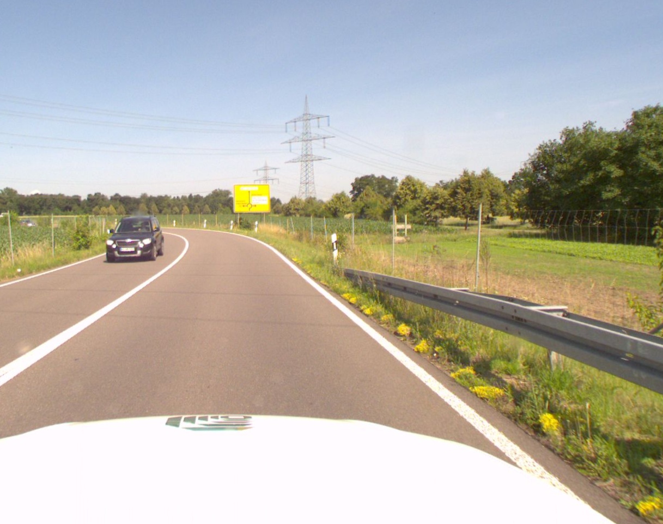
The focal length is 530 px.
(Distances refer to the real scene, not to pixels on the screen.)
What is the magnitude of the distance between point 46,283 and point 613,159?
38282mm

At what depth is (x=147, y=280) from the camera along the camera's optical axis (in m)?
12.2

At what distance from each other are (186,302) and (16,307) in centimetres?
302

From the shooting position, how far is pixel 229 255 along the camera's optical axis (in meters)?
19.8

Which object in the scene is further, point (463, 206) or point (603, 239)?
point (463, 206)

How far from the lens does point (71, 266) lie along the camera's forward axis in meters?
16.3

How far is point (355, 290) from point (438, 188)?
221ft

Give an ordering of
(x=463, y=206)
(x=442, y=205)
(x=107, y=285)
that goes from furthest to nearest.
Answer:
(x=442, y=205)
(x=463, y=206)
(x=107, y=285)

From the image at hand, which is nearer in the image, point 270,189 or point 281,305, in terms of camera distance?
point 281,305

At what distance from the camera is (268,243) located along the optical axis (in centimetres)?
2642

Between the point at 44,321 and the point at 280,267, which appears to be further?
the point at 280,267

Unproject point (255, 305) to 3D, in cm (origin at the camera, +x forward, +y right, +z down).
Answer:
(894, -134, 73)

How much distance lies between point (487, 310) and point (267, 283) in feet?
21.4

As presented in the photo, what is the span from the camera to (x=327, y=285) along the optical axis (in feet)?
38.1

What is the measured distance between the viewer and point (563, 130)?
47802 millimetres

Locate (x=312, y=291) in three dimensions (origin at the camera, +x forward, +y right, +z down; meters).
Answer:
(10.75, -0.47, 0.56)

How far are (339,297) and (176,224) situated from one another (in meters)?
61.2

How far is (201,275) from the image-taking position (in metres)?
13.3

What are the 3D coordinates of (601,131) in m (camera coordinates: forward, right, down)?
(42.52, 18.17, -9.32)

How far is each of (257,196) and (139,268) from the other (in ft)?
114

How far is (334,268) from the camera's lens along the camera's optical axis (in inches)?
533

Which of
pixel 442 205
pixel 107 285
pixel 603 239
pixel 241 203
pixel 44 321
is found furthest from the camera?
pixel 442 205

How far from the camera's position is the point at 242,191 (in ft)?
160
